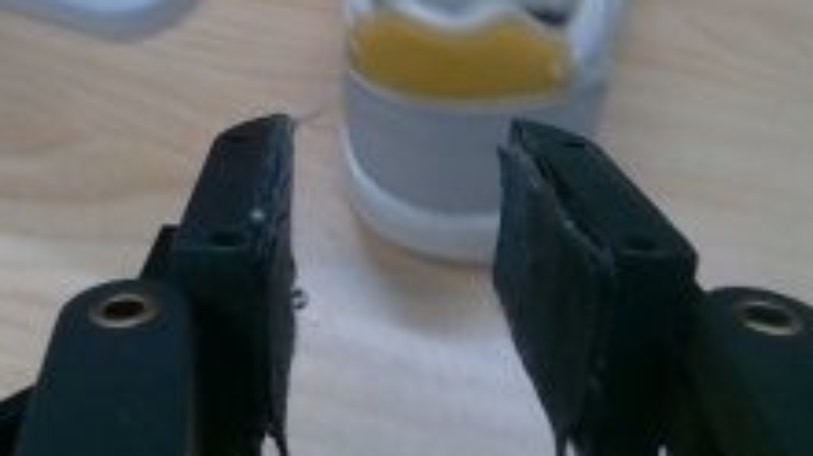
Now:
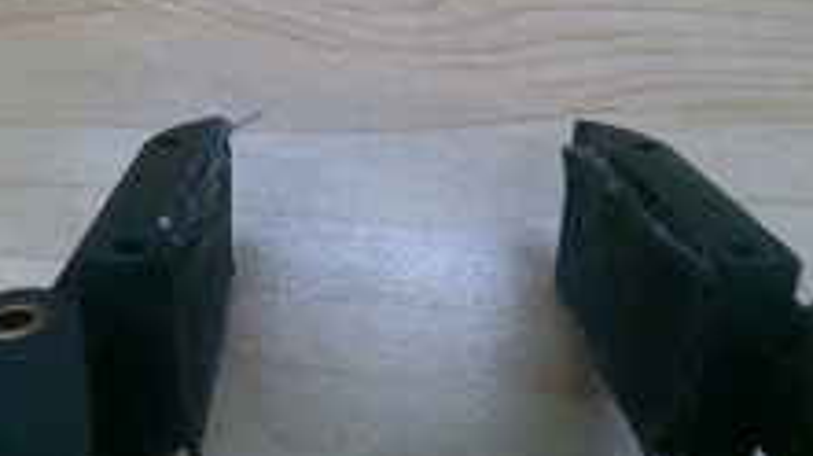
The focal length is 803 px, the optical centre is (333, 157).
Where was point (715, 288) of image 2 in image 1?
on the gripper
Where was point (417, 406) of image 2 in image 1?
[421, 436]
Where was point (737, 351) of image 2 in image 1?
on the gripper
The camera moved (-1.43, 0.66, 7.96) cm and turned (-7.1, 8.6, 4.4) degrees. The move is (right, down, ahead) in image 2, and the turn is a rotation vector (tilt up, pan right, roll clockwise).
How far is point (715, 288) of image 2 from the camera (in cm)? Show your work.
Same point in image 1: it moves with the camera, so can't triangulate
Depth by eye ≈ 6.6 cm
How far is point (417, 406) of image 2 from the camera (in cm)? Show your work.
Same point in image 1: (421, 436)
Lens distortion: small
Corrected for the turn = (421, 436) rotated by (7.1, -8.6, -4.4) degrees = (316, 324)
Shift in x = 316 - 417 = -101 px
Pixels from centre = 316 - 333 = -17 px
Depth = (focal length · move right - pixels from centre · move ahead) / shift = (803 · (-1.43) - (-17) · 7.96) / (-101) = (-1148.29 - (-135.32)) / (-101) = -1012.97 / (-101) = 10.0 cm
